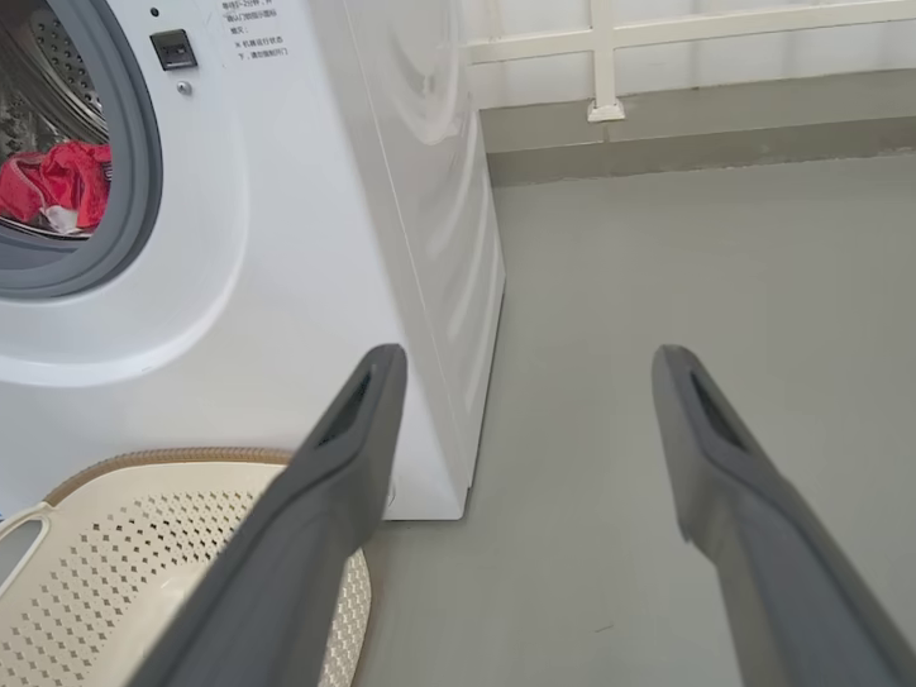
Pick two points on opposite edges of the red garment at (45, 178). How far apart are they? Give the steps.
True span ≈ 6.9 cm
Opposite edges: (41, 223), (49, 149)
Span in the image = √((49 - 41)² + (223 - 149)²) = 74 px
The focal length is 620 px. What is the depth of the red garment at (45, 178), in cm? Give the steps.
Depth = focal length × true span / span in the image = 620 × 6.9 / 74 = 57.8 cm
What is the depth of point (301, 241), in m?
0.429
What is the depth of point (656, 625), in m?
0.537
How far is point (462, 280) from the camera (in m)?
0.676
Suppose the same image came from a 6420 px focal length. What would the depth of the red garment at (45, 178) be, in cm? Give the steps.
Depth = focal length × true span / span in the image = 6420 × 6.9 / 74 = 598.6 cm
